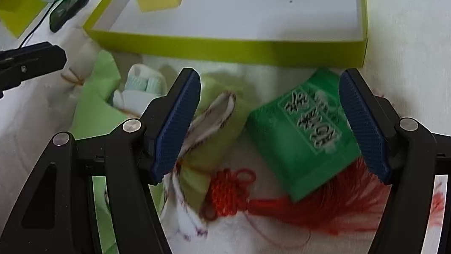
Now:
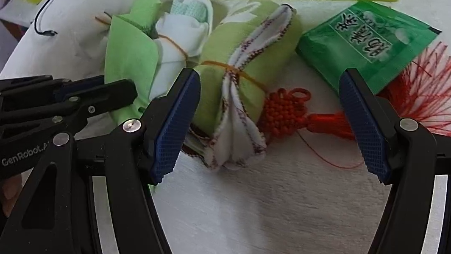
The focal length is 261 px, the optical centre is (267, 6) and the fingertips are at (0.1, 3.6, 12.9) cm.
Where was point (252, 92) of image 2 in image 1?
[195, 178]
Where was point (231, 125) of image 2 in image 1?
[175, 209]
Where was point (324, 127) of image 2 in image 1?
[265, 212]
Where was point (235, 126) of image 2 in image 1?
[179, 210]
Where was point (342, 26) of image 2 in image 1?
[291, 107]
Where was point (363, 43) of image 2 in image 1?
[311, 129]
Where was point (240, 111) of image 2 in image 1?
[181, 199]
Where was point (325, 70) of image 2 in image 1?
[269, 157]
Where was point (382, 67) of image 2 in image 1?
[326, 160]
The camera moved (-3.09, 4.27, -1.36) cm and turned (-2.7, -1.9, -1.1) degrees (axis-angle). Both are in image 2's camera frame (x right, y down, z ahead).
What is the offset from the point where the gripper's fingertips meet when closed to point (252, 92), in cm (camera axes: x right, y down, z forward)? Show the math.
Same point in image 1: (195, 178)
Lens distortion: too large to triangulate
Estimated depth: about 13.8 cm
Right of the camera: about -0.8 cm
Down from the camera: about 4.7 cm
From the fingertips = (right, down, depth) - fingertips = (-0.8, 4.7, 13.8) - (0.1, 3.6, 12.9) = (-0.9, 1.1, 0.9) cm
Between the fingers? maybe
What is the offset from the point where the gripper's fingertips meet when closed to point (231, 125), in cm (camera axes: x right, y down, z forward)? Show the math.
Same point in image 1: (175, 209)
Lens distortion: too large to triangulate
Estimated depth: about 11.8 cm
Right of the camera: about -1.8 cm
Down from the camera: about 5.8 cm
From the fingertips = (right, down, depth) - fingertips = (-1.8, 5.8, 11.8) - (0.1, 3.6, 12.9) = (-1.9, 2.2, -1.1) cm
Between the fingers? no
